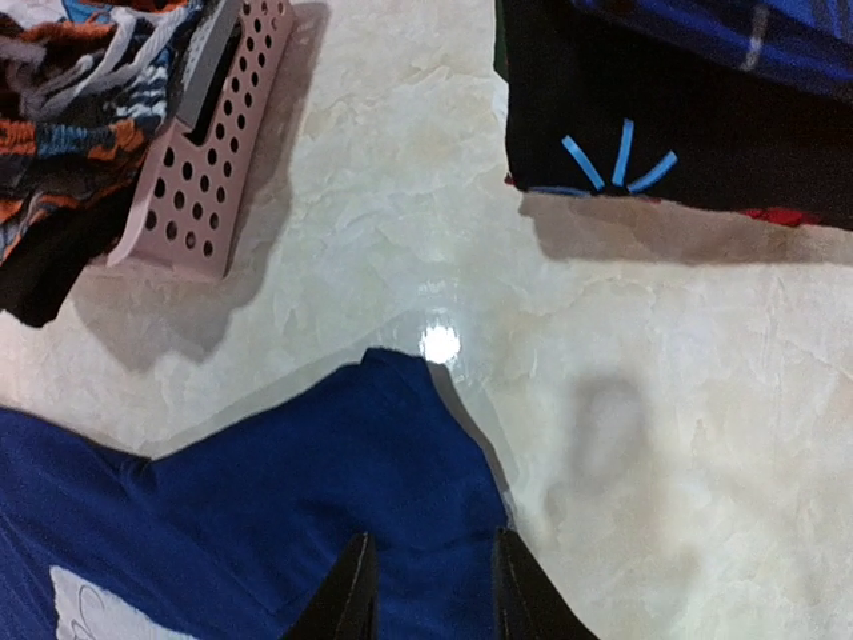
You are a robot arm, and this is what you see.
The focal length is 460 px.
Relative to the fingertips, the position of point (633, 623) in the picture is lower.
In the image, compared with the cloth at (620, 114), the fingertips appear lower.
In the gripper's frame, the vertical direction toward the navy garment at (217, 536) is down.
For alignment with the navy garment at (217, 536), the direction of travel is left.
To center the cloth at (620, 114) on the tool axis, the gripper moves 6 cm right and 9 cm up.
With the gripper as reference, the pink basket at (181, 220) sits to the left.
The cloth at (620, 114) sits 13 cm from the gripper's fingertips.
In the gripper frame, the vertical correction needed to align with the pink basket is 5 cm up.
